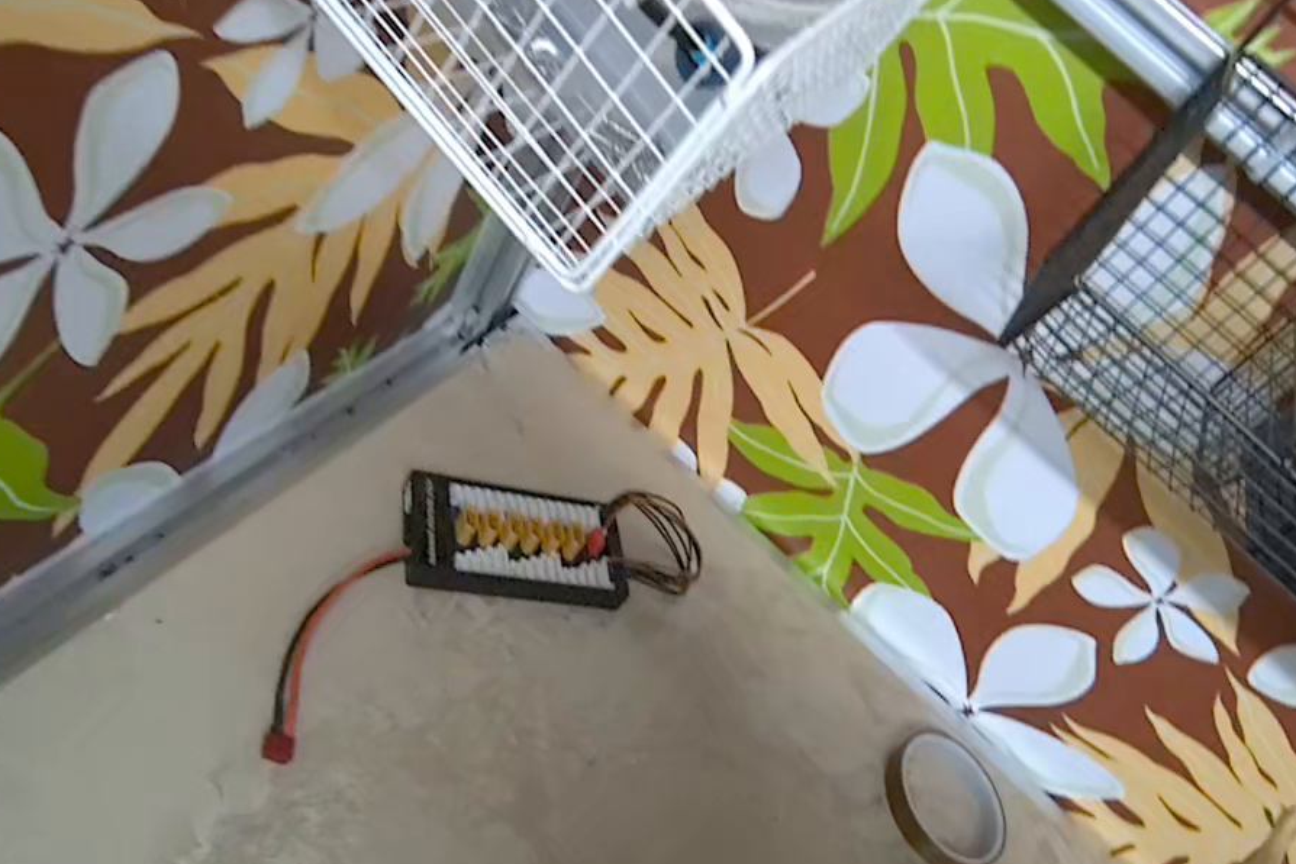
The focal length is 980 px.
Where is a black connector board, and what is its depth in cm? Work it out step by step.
Location: (503, 542)
Endpoints: (405, 527), (621, 555)
Apparent size = √((621 − 405)² + (555 − 527)²) = 218 px
Real size ≈ 13.5 cm
Depth = focal length × real size / apparent size = 980 × 13.5 / 218 = 60.7 cm
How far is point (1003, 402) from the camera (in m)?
0.622
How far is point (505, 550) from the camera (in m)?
0.580
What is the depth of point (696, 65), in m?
0.238
